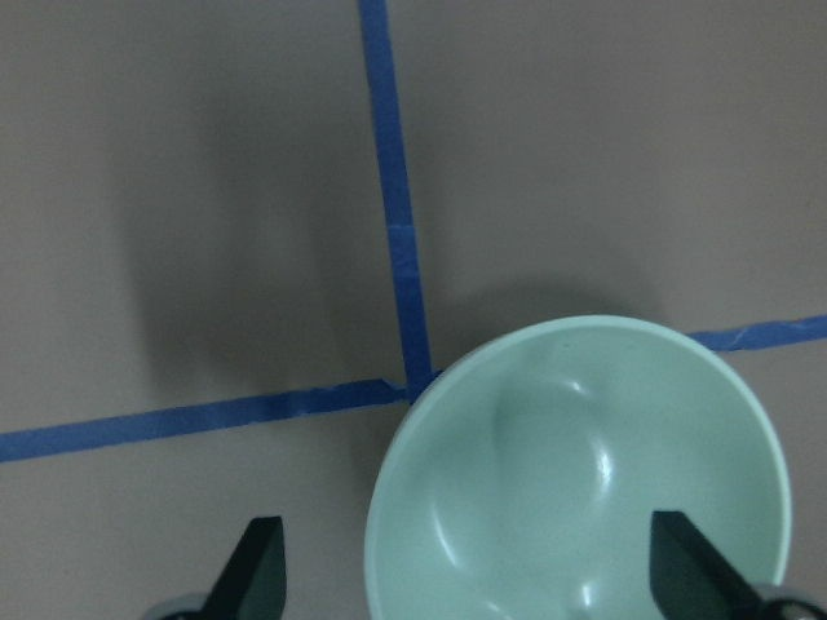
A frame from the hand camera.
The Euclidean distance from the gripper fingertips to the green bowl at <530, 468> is 0.070 m.
